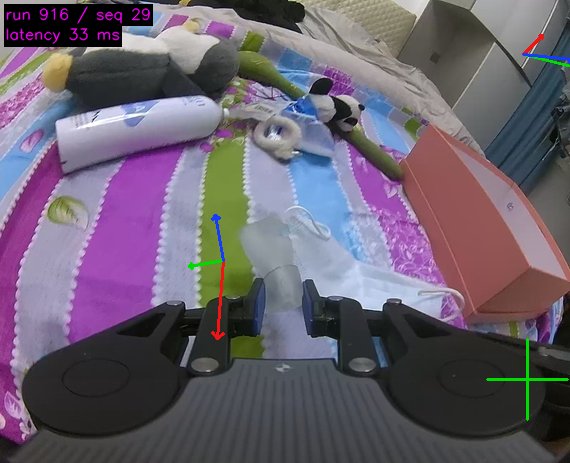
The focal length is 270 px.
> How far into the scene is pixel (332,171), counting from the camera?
I'd estimate 37.3 centimetres.
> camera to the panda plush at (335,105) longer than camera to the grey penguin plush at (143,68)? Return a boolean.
true
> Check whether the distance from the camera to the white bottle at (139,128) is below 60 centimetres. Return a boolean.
true
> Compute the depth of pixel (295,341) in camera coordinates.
Somewhere near 19.0 centimetres.
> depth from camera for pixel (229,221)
Somewhere near 24.6 centimetres.
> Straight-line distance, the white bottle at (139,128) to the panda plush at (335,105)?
Roughly 29.6 centimetres.
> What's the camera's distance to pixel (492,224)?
The camera is 24.0 centimetres from pixel (492,224).
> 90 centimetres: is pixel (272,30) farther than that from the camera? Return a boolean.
false
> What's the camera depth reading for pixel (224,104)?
Depth: 38.2 centimetres.
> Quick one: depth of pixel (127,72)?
Roughly 24.0 centimetres from the viewpoint.
